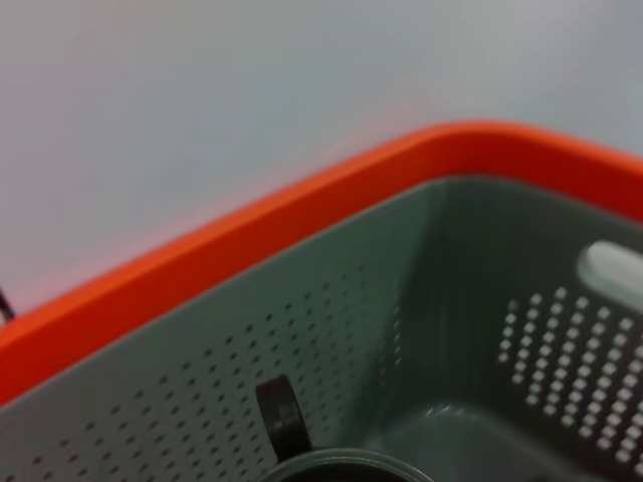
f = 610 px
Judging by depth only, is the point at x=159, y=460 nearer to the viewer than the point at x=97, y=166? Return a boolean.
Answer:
False
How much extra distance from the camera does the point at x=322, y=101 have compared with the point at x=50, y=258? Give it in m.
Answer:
0.040m.
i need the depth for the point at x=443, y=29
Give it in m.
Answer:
0.263m.
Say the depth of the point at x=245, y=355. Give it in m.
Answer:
0.262m.
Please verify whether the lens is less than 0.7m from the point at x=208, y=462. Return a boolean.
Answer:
True
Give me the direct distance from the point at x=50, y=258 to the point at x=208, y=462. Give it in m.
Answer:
0.132m.
